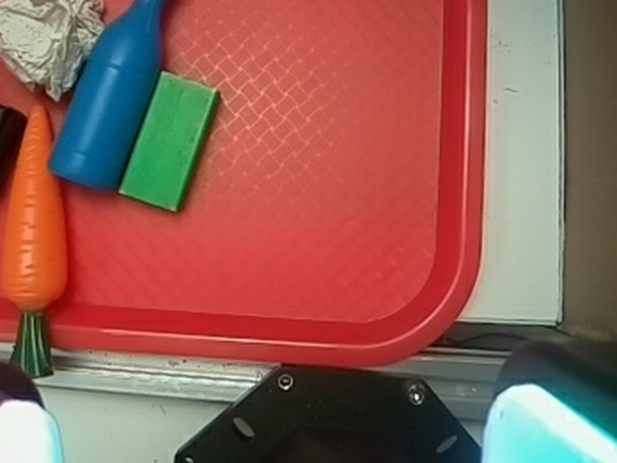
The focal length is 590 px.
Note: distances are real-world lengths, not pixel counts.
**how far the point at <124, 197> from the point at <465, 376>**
roughly 198 mm

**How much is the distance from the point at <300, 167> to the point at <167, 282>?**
roughly 90 mm

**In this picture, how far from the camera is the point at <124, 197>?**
roughly 296 mm

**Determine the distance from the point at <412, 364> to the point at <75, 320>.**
roughly 172 mm

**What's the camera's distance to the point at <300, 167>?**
roughly 302 mm

